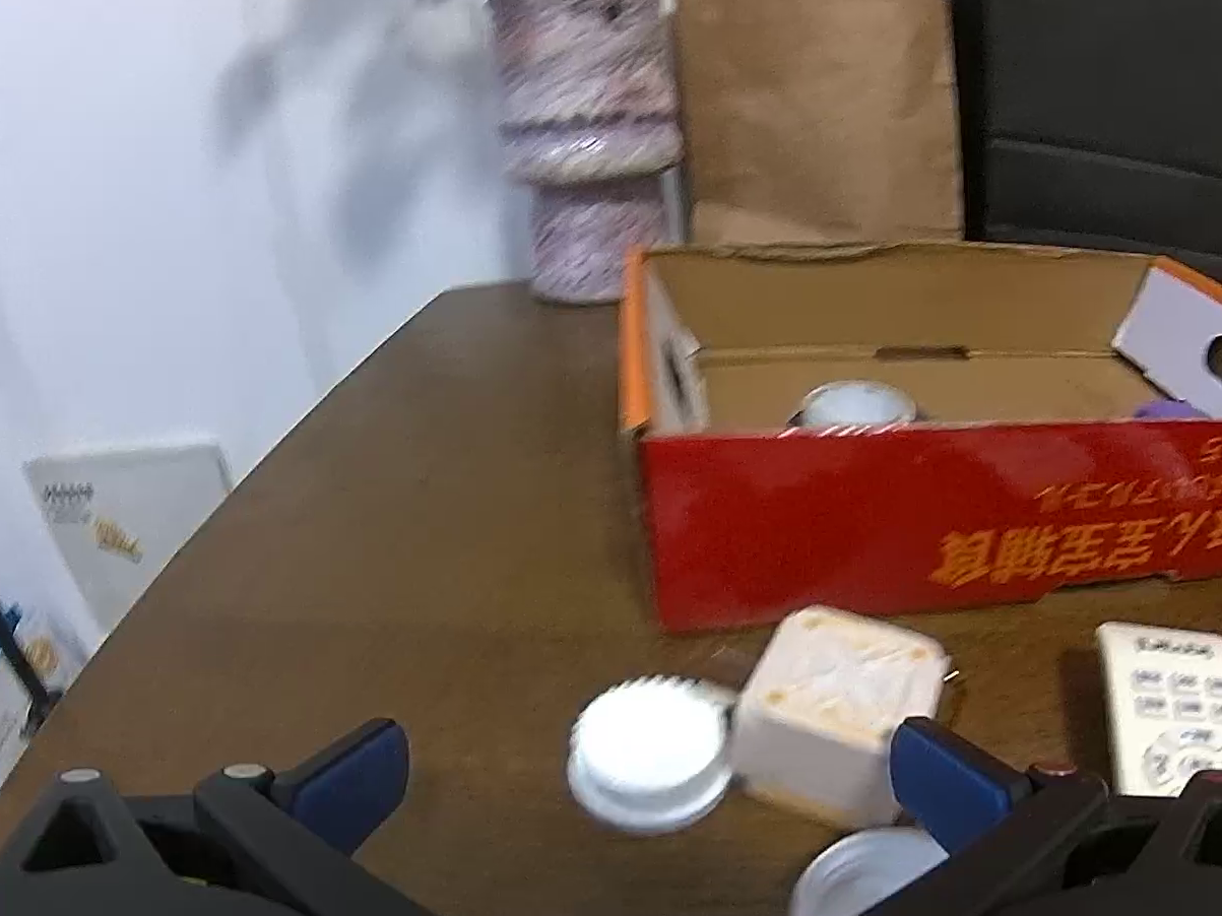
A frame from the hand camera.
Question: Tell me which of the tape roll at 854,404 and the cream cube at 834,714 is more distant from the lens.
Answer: The tape roll.

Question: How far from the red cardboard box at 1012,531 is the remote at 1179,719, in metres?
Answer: 0.080 metres.

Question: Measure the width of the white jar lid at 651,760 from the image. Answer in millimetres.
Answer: 40 millimetres.

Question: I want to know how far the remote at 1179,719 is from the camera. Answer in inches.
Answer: 6.3 inches.

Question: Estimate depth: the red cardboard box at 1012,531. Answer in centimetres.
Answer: 21.7 centimetres.

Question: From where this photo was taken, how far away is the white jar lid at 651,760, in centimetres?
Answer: 17.9 centimetres.

